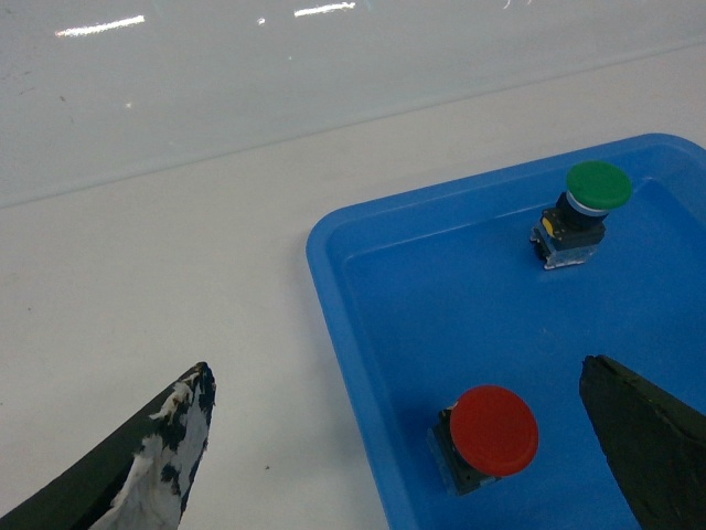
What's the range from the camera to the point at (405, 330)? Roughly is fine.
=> The depth is 30 cm.
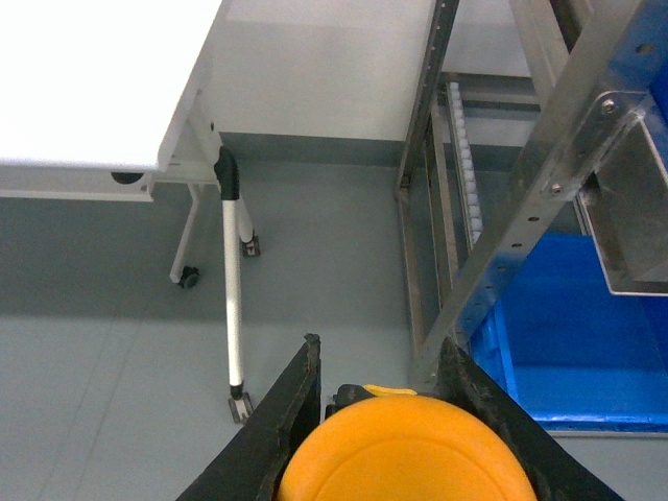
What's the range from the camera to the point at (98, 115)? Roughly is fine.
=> The depth is 43 cm.
